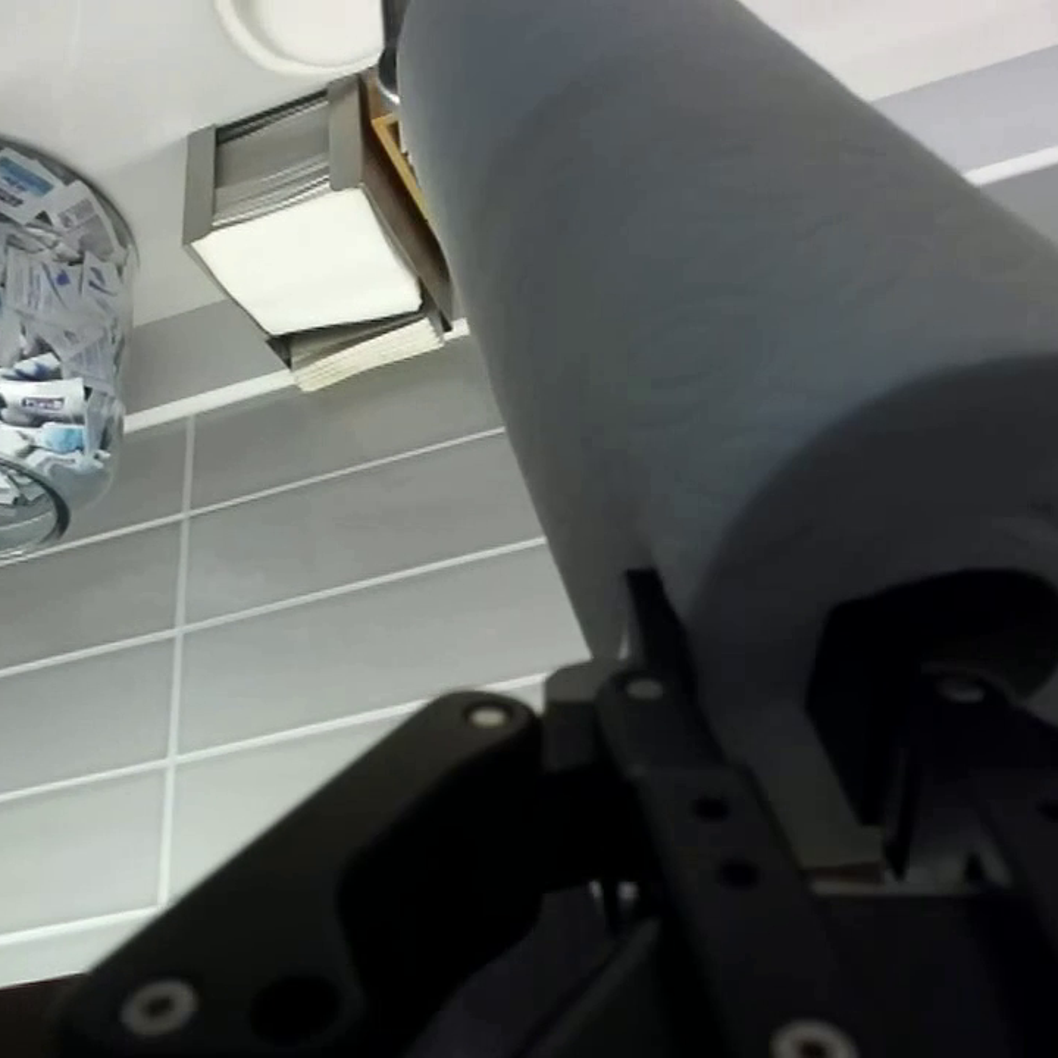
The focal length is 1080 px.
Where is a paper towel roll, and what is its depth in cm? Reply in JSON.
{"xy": [844, 401], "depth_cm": 13.0}
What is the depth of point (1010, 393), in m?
0.130
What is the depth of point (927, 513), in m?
0.139
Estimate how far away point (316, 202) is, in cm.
73.1
